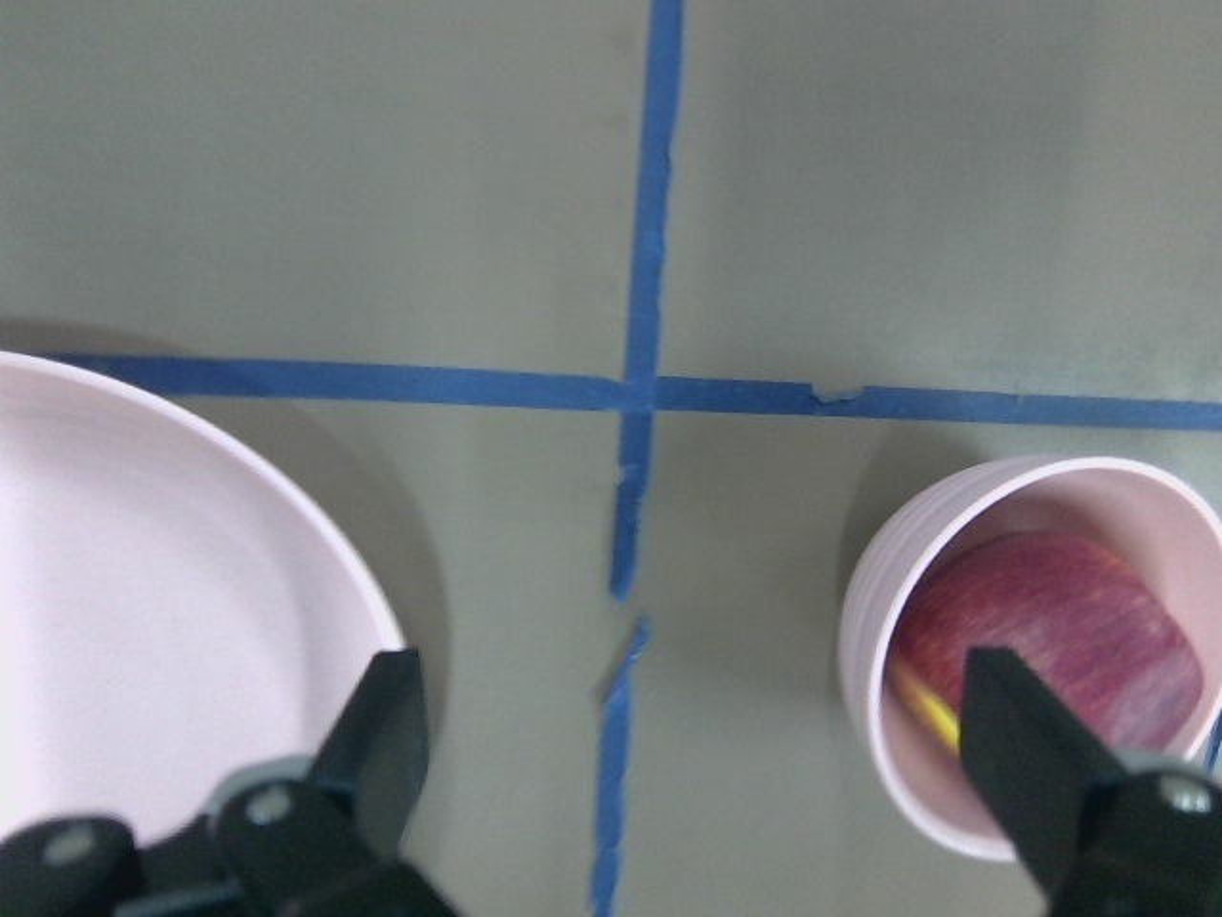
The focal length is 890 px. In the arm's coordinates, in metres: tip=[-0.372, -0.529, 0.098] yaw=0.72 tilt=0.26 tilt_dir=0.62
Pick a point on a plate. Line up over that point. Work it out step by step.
Plate: pixel (153, 612)
Spot straight below the gripper: (582, 509)
Offset right in the image ≈ -0.116 m
Offset up in the image ≈ -0.017 m
Image right, in the arm's axes = (cos(yaw), sin(yaw)) = (cos(0.72), sin(0.72)) = (0.752, 0.659)
Image up, in the arm's axes = (-sin(yaw), cos(yaw)) = (-0.659, 0.752)
Move = offset right * image right + offset up * image up = -0.116 * (0.752, 0.659) + (-0.017) * (-0.659, 0.752) = (-0.076, -0.089) m
Target = tip + move = (-0.372, -0.529) + (-0.076, -0.089) = (-0.448, -0.618) m
Distance to move = sqrt((-0.076)^2 + (-0.089)^2) = 0.117 m
Already lined up (within 0.02 m)? 0.117 >= 0.02, so no
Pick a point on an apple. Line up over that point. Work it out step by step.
Apple: pixel (1049, 639)
Spot straight below the gripper: (582, 509)
Offset right in the image ≈ 0.118 m
Offset up in the image ≈ -0.031 m
Image right, in the arm's axes = (cos(yaw), sin(yaw)) = (cos(0.72), sin(0.72)) = (0.752, 0.659)
Image up, in the arm's axes = (-sin(yaw), cos(yaw)) = (-0.659, 0.752)
Move = offset right * image right + offset up * image up = 0.118 * (0.752, 0.659) + (-0.031) * (-0.659, 0.752) = (0.109, 0.054) m
Target = tip + move = (-0.372, -0.529) + (0.109, 0.054) = (-0.263, -0.475) m
Distance to move = sqrt(0.109^2 + 0.054^2) = 0.122 m
Already lined up (within 0.02 m)? 0.122 >= 0.02, so no
